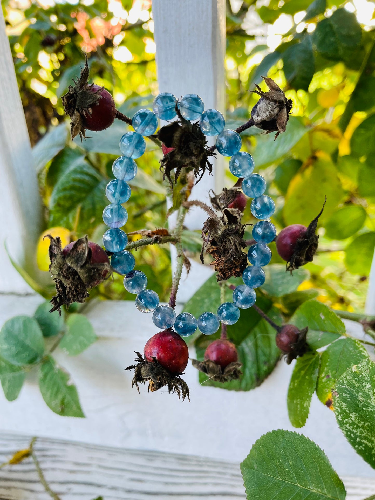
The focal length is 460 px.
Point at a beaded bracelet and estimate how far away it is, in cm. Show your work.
Pixel: (121, 214)
Edge pixels: (167, 92), (205, 334)
Size in pixels = √((205 - 167)² + (334 - 92)²) = 245 px
Actual size ≈ 7.5 cm
Distance from the camera = focal length · actual size / size in pixels = 460 · 7.5 / 245 = 14.1 cm
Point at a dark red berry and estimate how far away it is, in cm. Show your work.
Pixel: (168, 351)
Edge pixels: (150, 338), (186, 365)
Size in pixels = √((186 - 150)² + (365 - 338)²) = 45 px
Actual size ≈ 1.3 cm
Distance from the camera = focal length · actual size / size in pixels = 460 · 1.3 / 45 = 13.3 cm
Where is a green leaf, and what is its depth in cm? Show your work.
Pixel: (302, 388)
Edge pixels: (294, 426), (309, 353)
Size in pixels = √((309 - 294)² + (426 - 353)²) = 75 px
Actual size ≈ 2.8 cm
Distance from the camera = focal length · actual size / size in pixels = 460 · 2.8 / 75 = 17.2 cm
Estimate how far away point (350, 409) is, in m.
0.145
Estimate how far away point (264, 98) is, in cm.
12.7
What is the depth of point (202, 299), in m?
0.205
